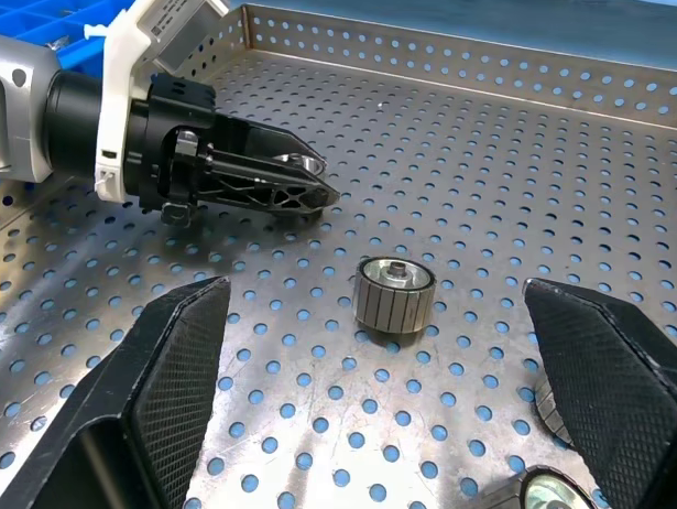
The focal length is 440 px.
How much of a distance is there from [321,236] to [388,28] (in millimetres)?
228

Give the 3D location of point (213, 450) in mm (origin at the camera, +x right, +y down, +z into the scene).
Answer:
(-49, 76, 167)

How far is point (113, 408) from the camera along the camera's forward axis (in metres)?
0.06

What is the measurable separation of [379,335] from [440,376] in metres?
0.03

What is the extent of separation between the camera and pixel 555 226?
0.25 metres

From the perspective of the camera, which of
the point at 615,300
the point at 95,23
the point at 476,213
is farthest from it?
the point at 95,23

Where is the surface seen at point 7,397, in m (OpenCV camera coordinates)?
(-0.139, 0.060, 0.176)

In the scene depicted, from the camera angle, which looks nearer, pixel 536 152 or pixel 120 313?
pixel 120 313

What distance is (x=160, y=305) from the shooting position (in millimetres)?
79

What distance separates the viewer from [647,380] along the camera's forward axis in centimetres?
6.4

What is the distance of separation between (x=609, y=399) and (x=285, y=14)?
0.42 m

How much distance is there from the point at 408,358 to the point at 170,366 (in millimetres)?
145

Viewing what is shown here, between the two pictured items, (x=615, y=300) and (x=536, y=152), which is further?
(x=536, y=152)

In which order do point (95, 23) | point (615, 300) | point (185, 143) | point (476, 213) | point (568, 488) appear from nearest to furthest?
point (615, 300)
point (568, 488)
point (185, 143)
point (476, 213)
point (95, 23)

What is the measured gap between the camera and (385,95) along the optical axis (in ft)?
1.19

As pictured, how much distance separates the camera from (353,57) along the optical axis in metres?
0.40

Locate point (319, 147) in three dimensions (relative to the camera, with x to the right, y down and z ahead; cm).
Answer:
(-1.3, -7.7, 31.0)

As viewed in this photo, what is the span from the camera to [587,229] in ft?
0.83

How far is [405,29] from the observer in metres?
0.37

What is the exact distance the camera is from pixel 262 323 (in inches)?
8.30

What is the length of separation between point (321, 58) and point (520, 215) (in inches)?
9.85

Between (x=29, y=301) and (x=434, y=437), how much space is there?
204 millimetres

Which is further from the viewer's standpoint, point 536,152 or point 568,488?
point 536,152
